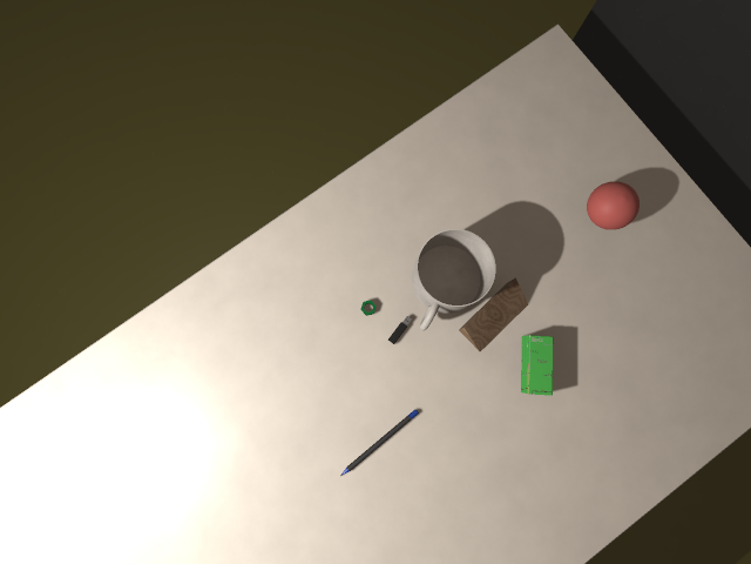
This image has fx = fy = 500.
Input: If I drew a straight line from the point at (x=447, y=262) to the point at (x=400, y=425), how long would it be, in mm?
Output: 234 mm
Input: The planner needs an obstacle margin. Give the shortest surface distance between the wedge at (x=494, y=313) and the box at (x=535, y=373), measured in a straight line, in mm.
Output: 25 mm
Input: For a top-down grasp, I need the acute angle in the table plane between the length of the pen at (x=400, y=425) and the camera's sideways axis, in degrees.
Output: 39°
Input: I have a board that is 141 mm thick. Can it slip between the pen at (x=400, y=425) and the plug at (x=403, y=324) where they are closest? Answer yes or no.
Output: no
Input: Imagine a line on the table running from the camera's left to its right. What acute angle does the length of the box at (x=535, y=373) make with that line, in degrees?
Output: 86°
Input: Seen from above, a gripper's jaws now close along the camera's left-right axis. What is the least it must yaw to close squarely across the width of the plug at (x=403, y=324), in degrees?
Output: 38°
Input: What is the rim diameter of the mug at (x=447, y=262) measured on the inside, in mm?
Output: 96 mm
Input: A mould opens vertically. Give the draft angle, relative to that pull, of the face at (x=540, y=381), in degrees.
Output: 90°
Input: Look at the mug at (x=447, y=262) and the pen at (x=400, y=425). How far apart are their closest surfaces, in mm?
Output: 111 mm
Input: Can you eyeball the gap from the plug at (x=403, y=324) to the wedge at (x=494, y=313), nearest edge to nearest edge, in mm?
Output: 68 mm
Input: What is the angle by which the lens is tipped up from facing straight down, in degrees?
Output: 9°
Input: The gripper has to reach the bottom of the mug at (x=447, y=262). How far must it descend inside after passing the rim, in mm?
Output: 84 mm
